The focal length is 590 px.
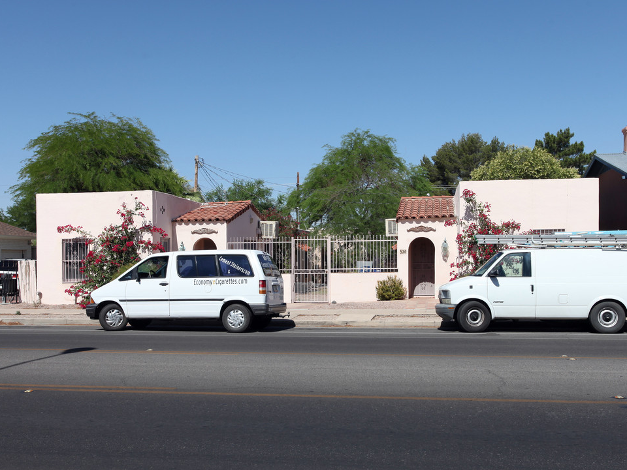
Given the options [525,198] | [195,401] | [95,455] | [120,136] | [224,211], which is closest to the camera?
[95,455]

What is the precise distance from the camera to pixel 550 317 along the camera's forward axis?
12901 mm

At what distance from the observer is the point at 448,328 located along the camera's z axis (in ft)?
46.6

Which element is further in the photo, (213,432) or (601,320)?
(601,320)

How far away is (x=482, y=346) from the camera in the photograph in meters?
10.9

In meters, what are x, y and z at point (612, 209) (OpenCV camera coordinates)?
(11.96, -1.00, 23.46)

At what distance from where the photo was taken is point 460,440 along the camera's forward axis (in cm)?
538

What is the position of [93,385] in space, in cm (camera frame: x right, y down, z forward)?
(-290, 198, 781)

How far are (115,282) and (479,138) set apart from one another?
4475 centimetres

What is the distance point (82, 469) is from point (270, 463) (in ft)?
4.97

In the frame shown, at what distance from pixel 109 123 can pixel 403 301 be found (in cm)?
1895

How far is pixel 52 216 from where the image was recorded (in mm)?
19996

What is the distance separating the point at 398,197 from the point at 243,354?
78.7ft

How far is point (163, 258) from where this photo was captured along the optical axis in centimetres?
1393

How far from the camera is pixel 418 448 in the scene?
518 centimetres

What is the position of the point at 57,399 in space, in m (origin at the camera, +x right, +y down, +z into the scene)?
(-3.06, 1.97, 7.10)

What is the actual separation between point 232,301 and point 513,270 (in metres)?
6.34

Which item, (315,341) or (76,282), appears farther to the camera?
(76,282)

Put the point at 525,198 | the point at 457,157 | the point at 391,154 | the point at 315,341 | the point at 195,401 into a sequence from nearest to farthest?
1. the point at 195,401
2. the point at 315,341
3. the point at 525,198
4. the point at 391,154
5. the point at 457,157

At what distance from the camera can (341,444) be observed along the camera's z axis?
530 cm

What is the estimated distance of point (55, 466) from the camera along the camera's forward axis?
192 inches

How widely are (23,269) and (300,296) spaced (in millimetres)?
9796

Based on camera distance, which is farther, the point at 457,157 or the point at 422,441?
the point at 457,157
